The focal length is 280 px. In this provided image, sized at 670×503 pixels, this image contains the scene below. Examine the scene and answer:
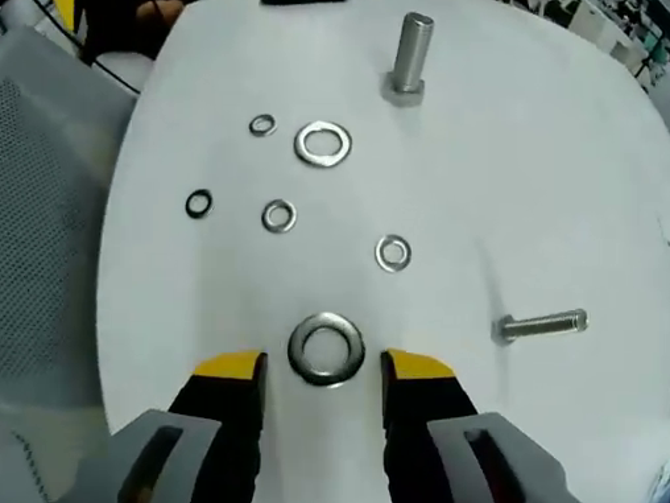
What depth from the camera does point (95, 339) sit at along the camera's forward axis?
0.128m

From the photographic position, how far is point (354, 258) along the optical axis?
0.141 meters

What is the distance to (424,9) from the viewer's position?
234 mm

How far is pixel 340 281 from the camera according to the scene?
0.137m

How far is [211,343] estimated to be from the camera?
0.411 feet

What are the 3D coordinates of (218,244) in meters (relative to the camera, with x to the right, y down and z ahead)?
(-0.062, -0.003, 0.141)

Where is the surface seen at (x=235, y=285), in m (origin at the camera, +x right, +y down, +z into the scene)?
(-0.050, 0.018, 0.134)

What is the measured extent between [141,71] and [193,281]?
81.7 cm

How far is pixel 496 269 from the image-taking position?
14.1 centimetres

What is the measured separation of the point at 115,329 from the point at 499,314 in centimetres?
21.8

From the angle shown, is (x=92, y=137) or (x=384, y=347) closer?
(x=384, y=347)

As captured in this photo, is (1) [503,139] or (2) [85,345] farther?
(1) [503,139]

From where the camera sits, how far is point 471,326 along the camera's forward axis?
0.132m

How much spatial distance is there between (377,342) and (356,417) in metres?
0.039

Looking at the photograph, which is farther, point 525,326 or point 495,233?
point 495,233

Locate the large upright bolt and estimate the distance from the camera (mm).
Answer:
(409, 56), 138 mm

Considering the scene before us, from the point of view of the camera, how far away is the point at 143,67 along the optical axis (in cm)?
53.9

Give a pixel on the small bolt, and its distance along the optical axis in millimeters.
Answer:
[541,326], 97 millimeters

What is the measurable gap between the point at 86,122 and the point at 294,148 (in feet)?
0.611
